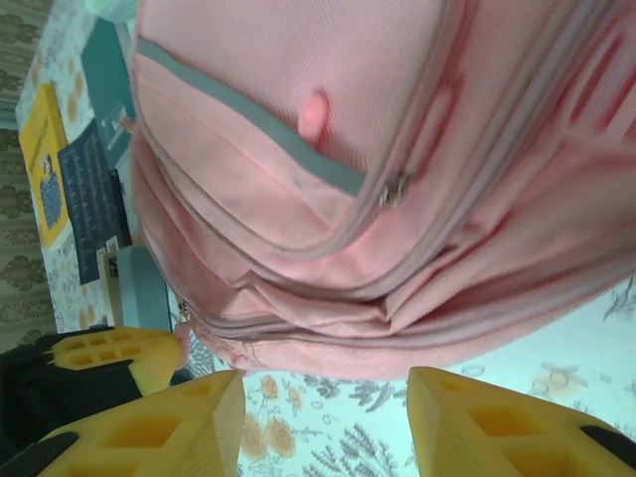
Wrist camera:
Please give distance of point (114, 17) from point (318, 201). I need it in centimetres. 35.1cm.
Estimate the distance between the camera and point (160, 87). I need it in centimetres. 21.9cm.
Can you measure point (49, 304) to point (160, 87) (centimetres)? 69.6cm.
More than 100cm between the camera and point (49, 304)? No.
depth of point (449, 81)
I need it in centimetres. 13.4cm.
What's the range from the camera to point (318, 240) (centimetres)? 16.9cm.
How much more distant from the viewpoint is point (114, 17) than point (318, 201) (centimetres)? 20.9cm.
